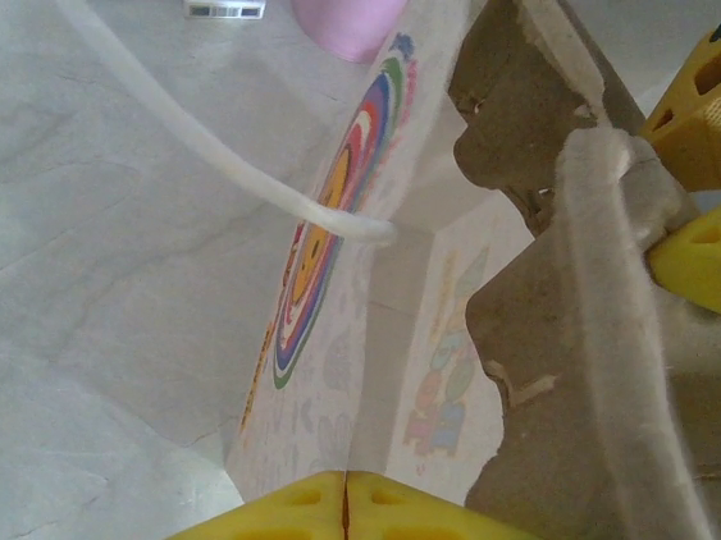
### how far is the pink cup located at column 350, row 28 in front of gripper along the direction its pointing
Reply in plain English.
Estimated 0.365 metres.

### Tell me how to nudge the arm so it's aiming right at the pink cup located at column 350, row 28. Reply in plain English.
Roughly 0.007 metres right and 0.097 metres up.

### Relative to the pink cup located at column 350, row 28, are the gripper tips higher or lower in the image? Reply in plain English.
The gripper tips are lower in the image.

